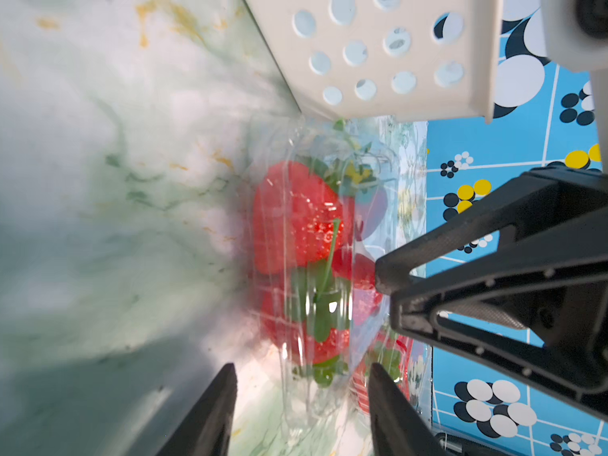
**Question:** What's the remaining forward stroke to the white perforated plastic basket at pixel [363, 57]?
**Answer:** 6 cm

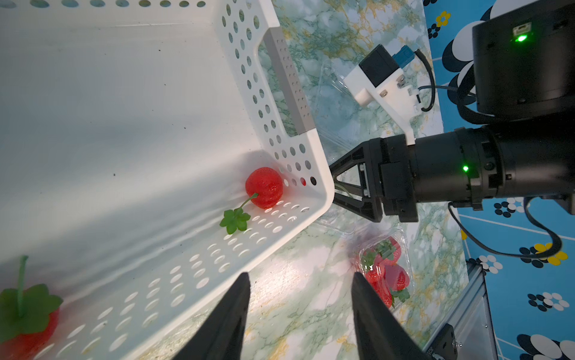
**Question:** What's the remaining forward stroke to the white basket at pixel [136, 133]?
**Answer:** 10 cm

